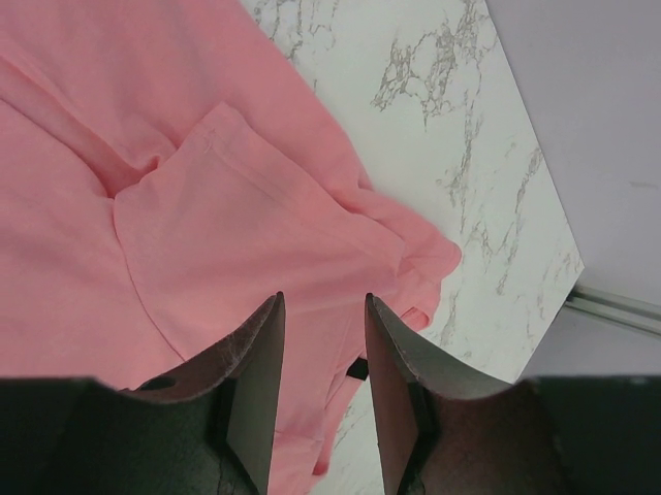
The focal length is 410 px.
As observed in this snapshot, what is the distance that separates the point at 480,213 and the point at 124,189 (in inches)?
11.40

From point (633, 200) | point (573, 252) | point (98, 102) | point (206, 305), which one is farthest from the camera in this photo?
point (573, 252)

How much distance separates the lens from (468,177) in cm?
34.3

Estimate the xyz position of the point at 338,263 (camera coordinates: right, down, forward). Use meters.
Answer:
(0.007, 0.010, 0.283)

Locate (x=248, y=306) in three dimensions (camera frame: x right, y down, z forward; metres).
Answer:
(-0.050, 0.036, 0.251)

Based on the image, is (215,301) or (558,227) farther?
(558,227)

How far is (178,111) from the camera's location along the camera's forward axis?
206 millimetres

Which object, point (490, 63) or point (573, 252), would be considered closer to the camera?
point (490, 63)

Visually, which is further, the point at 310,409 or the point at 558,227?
the point at 558,227

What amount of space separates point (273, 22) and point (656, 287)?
0.488m

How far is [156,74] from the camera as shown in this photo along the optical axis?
0.646 ft

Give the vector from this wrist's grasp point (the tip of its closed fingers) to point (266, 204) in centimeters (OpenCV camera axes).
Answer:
(-3.5, -4.7, 9.5)

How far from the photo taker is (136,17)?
0.615ft

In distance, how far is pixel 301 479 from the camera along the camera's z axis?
303 millimetres

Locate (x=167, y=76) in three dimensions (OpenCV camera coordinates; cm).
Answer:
(-8.0, -8.6, 20.0)

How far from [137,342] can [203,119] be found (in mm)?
126

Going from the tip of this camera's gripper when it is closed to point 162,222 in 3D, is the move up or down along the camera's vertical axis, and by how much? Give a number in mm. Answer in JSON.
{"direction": "up", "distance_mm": 35}

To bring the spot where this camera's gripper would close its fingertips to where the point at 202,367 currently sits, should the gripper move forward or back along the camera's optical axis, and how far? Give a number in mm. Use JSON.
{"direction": "back", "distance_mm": 66}

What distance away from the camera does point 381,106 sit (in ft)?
0.911

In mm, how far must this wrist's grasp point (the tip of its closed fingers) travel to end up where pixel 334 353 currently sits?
160

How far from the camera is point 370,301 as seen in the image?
13.9 cm

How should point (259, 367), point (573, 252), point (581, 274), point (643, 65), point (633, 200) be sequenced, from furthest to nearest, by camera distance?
1. point (581, 274)
2. point (573, 252)
3. point (633, 200)
4. point (643, 65)
5. point (259, 367)

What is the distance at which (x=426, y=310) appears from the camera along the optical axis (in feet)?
1.062

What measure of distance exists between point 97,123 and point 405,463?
19.4 centimetres

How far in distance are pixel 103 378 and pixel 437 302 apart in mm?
241

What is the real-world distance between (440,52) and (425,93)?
3.4 cm

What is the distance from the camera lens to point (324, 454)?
0.309 metres
